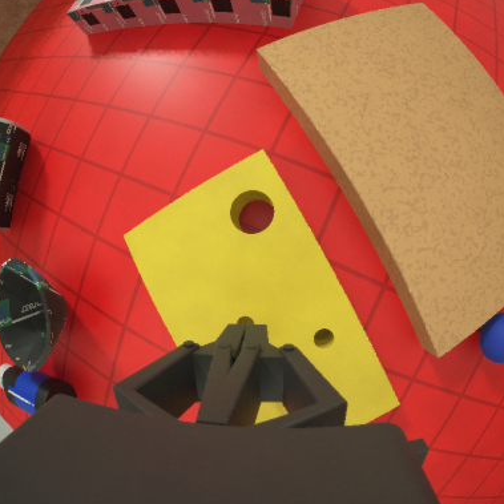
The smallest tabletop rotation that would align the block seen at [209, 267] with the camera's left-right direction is 61 degrees.
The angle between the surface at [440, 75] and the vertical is 90 degrees.
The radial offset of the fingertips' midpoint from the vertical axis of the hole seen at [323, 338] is 4 cm.
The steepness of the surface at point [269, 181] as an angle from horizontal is 0 degrees.
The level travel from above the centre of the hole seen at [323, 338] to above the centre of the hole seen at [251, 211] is 9 cm.
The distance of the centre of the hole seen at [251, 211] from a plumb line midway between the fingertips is 7 cm.
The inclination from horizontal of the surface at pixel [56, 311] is 60 degrees.
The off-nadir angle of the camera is 9 degrees.
